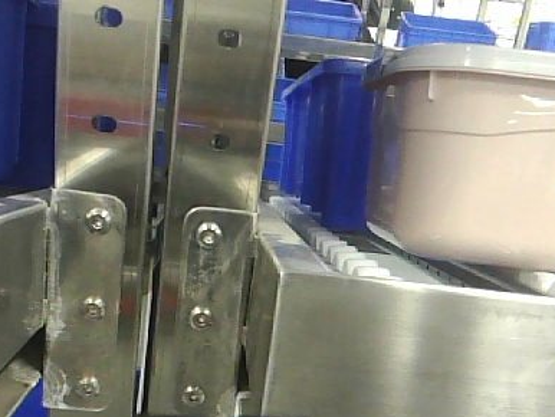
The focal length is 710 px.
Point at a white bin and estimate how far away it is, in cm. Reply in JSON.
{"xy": [525, 158], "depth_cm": 45.7}
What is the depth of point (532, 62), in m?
0.43
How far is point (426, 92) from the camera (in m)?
0.44
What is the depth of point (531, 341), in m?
0.26
